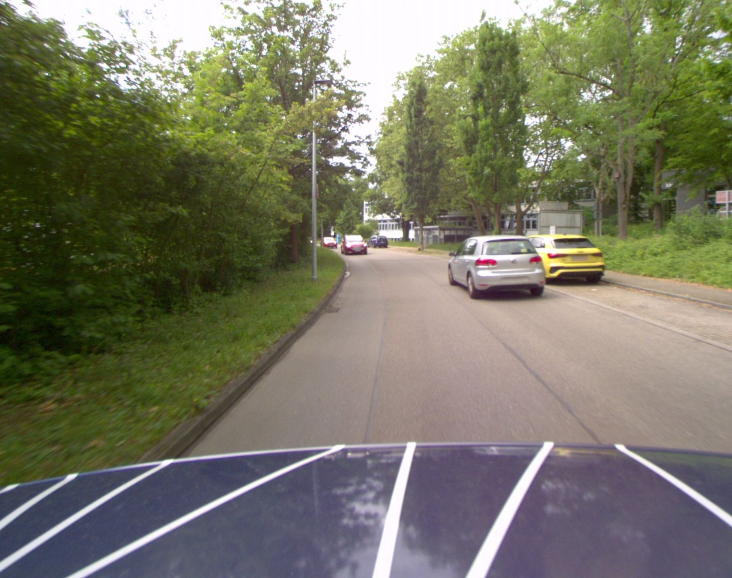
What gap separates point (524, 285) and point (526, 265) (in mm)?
439

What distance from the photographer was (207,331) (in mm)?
7110

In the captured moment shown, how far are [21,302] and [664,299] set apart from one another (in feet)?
36.1

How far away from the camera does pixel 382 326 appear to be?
770 cm

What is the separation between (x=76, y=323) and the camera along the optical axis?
17.5 ft

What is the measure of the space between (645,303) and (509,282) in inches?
122

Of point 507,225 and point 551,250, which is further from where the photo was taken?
point 507,225

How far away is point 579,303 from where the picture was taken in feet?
27.8

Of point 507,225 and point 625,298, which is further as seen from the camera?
point 507,225

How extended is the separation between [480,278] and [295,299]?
13.9ft

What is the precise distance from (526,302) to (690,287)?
15.4ft

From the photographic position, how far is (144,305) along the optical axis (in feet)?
24.2

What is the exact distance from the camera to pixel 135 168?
558 cm

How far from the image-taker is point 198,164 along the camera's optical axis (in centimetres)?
702

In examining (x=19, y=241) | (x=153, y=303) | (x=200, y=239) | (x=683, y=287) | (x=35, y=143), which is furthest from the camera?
(x=683, y=287)

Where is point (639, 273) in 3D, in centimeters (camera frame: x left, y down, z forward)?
(-875, -46, 1200)

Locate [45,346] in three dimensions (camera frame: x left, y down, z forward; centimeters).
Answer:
(346, 59, 502)

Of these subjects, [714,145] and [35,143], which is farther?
[714,145]

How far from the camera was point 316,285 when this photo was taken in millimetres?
12291

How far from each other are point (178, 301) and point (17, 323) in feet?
12.8

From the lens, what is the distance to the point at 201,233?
9.50m

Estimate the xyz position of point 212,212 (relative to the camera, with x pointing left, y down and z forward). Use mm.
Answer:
(3355, -1763, 9436)

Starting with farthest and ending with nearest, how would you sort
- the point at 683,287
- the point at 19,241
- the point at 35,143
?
the point at 683,287
the point at 19,241
the point at 35,143
